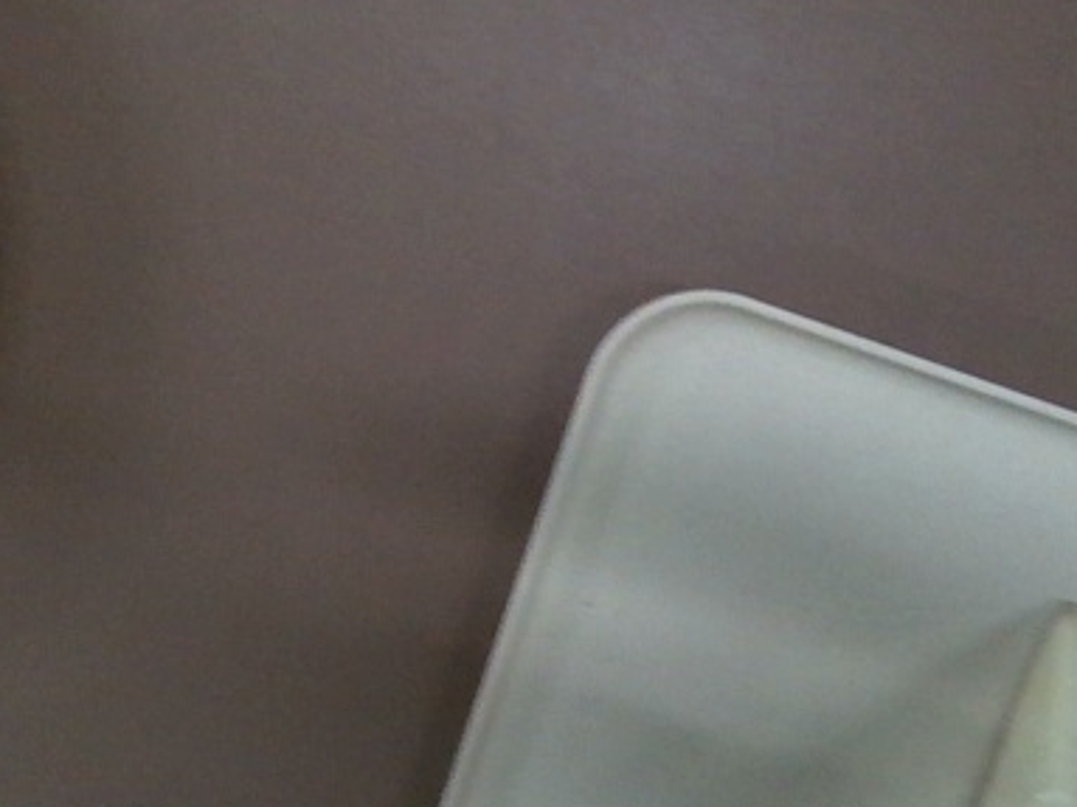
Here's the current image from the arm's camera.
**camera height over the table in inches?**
It's 12.2 inches up.

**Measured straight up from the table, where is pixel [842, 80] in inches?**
Its height is 0.0 inches.

